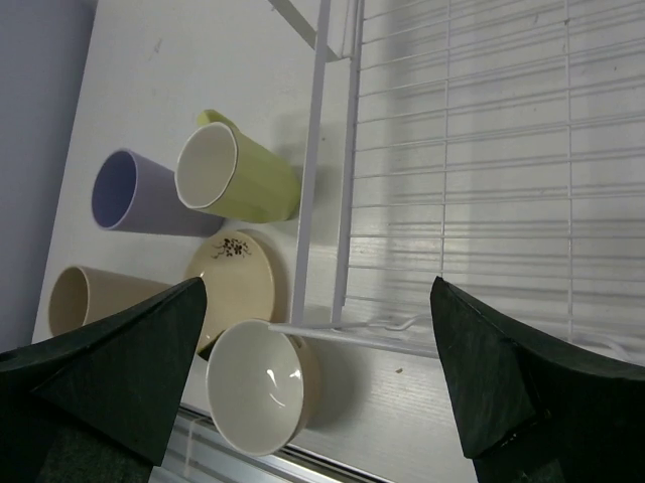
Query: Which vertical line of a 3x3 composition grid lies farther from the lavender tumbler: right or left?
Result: right
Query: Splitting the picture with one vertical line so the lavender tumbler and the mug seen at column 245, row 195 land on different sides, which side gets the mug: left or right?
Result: right
